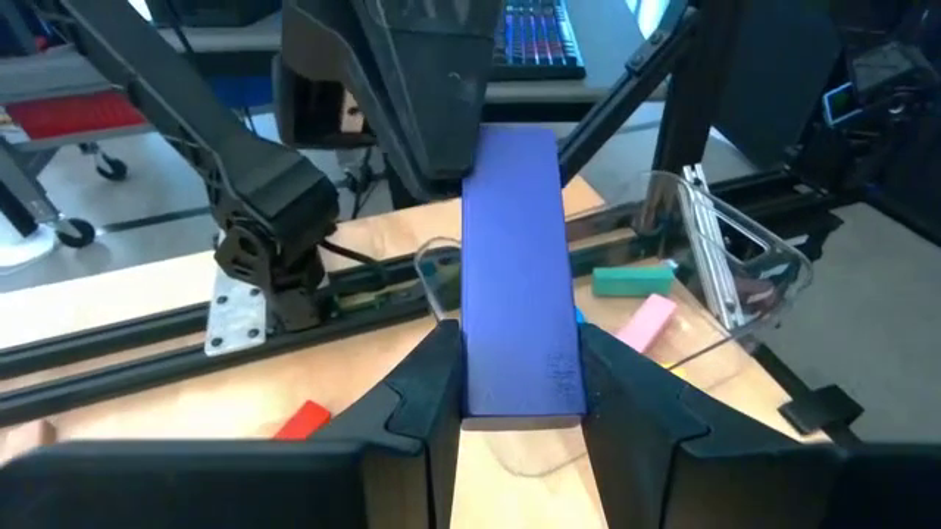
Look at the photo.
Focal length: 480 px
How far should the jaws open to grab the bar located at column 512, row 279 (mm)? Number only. 23
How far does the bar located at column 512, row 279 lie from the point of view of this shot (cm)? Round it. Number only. 10
